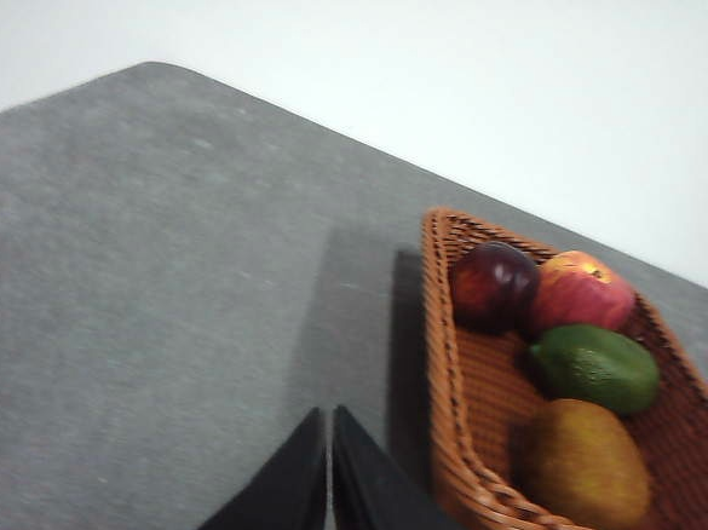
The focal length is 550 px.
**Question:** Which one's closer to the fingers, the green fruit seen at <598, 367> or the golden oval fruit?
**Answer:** golden oval fruit

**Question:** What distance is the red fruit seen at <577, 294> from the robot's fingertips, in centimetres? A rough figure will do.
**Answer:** 30

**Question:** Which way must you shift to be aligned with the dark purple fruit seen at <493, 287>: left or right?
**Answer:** right

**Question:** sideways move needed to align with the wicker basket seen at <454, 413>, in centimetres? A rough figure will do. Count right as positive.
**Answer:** +5

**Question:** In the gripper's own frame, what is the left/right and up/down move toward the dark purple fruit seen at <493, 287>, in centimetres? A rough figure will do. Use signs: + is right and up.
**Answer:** +11, -6

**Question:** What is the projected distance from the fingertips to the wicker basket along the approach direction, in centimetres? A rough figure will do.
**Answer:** 10

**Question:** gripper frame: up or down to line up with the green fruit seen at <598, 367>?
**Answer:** down

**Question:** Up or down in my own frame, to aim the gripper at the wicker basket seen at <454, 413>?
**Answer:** down

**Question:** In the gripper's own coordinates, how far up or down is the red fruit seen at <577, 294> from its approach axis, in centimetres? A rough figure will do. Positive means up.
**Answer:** -6

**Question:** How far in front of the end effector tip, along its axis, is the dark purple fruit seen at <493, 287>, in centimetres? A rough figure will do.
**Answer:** 24

